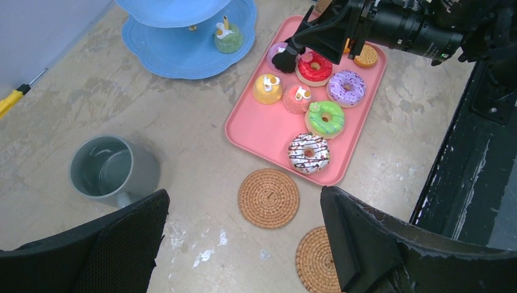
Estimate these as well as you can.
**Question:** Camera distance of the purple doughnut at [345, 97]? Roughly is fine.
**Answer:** 46 centimeters.

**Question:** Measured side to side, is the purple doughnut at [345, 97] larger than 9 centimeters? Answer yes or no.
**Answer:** No.

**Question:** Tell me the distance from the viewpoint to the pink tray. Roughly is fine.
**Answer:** 47 centimeters.

